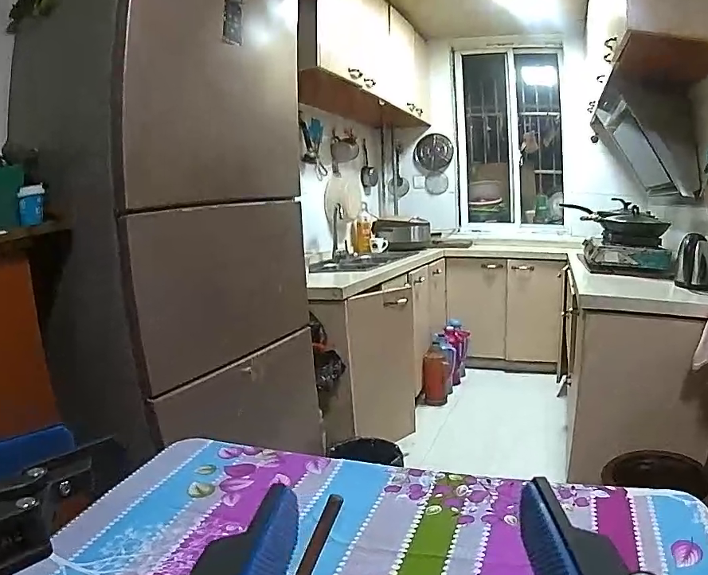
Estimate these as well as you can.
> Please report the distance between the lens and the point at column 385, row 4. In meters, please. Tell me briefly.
Looking through the camera, the point at column 385, row 4 is about 2.472 meters away.
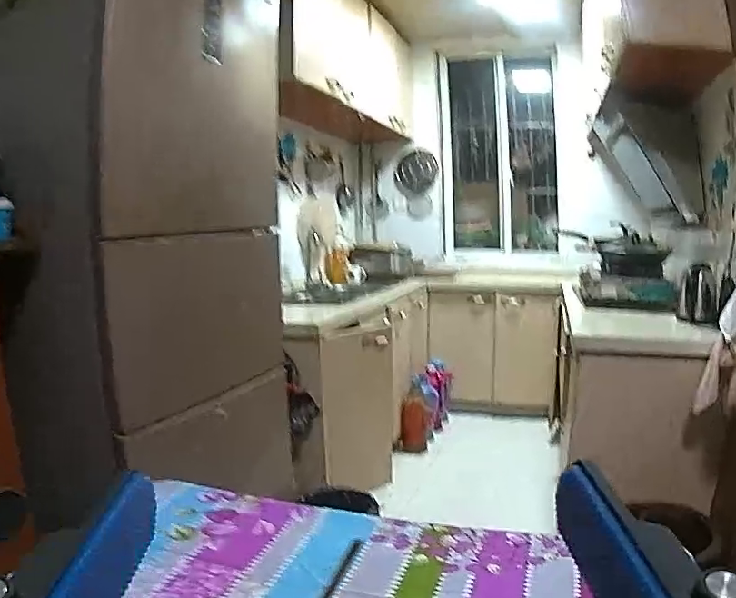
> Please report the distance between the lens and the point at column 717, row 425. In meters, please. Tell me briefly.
Looking through the camera, the point at column 717, row 425 is about 1.422 meters away.
